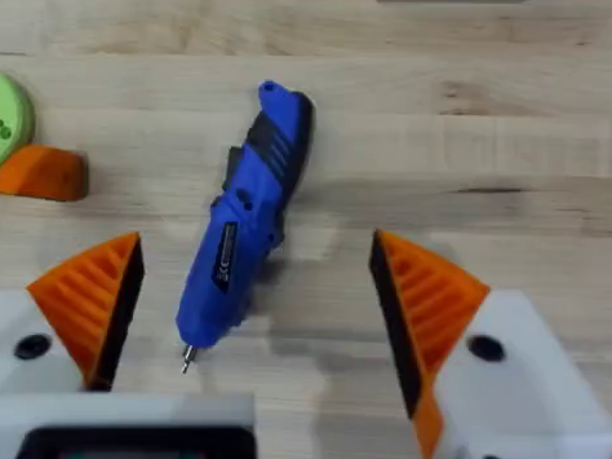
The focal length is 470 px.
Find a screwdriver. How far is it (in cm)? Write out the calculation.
Location: (244, 226)
Edge pixels: (205, 348), (290, 91)
Apparent size = sqrt((290 - 205)^2 + (348 - 91)^2) = 271 px
Real size ≈ 19.7 cm
Depth = focal length * real size / apparent size = 470 * 19.7 / 271 = 34.2 cm
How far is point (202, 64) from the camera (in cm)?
38.2
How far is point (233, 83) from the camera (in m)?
0.38
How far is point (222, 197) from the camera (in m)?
0.34
